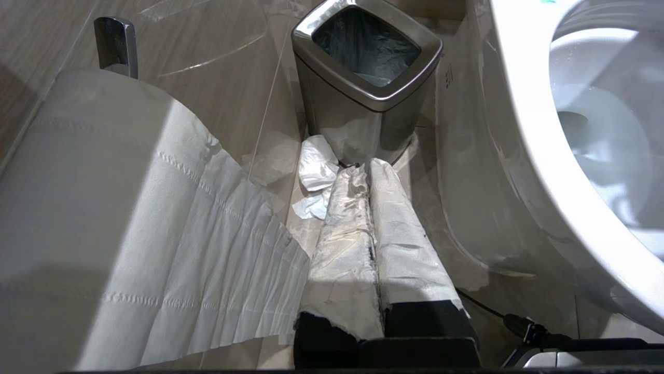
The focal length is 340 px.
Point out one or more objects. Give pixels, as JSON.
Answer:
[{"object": "trash bin", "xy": [367, 78]}]

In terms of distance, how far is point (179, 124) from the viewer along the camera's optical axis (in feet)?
0.39

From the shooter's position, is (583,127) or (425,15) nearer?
(583,127)

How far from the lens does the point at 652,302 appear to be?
0.896 ft

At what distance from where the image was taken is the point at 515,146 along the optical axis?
13.70 inches

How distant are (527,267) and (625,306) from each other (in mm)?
255

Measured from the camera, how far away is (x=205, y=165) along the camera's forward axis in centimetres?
14.2

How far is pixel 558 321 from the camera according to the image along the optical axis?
0.65 meters

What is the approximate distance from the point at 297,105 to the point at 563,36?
46.6 centimetres

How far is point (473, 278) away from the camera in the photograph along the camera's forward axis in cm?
69.1

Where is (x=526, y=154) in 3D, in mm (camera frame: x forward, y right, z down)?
(332, 193, -37)

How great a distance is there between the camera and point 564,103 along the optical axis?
1.806ft

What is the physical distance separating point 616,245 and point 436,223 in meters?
0.45

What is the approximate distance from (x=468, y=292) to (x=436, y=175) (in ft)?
0.86

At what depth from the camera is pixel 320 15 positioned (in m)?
0.57

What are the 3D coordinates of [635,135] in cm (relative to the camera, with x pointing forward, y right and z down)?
(49.5, 45.4, -8.4)

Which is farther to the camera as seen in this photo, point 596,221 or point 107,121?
point 596,221

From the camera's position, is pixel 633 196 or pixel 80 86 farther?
pixel 633 196
